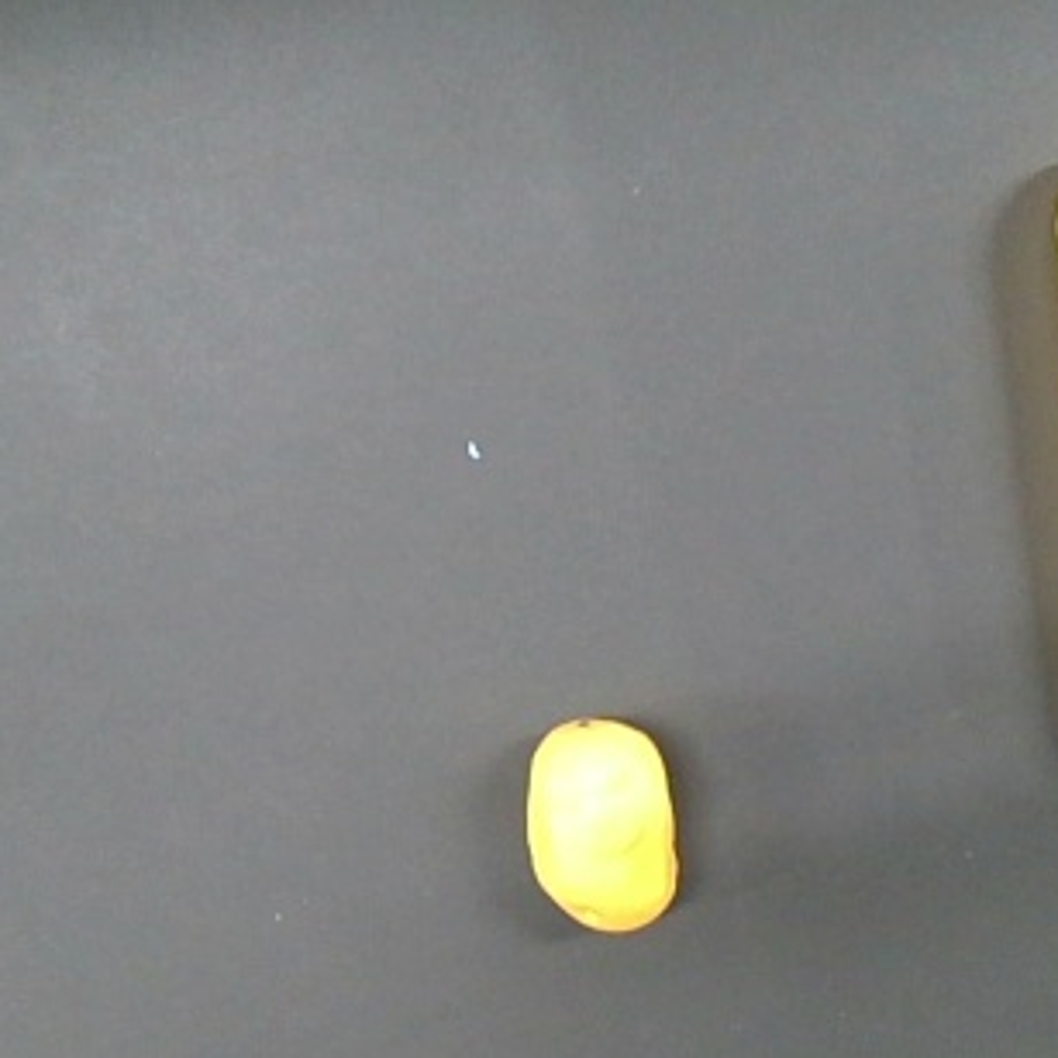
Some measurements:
[request] How long does the potato measure from end to end?
A) 38 centimeters B) 18 centimeters C) 9 centimeters
[reply] C) 9 centimeters
[request] Tell me how wide the potato is.
A) 3 centimeters B) 6 centimeters C) 4 centimeters
[reply] B) 6 centimeters
[request] i need the depth for the potato
A) 52 centimeters B) 34 centimeters
[reply] A) 52 centimeters
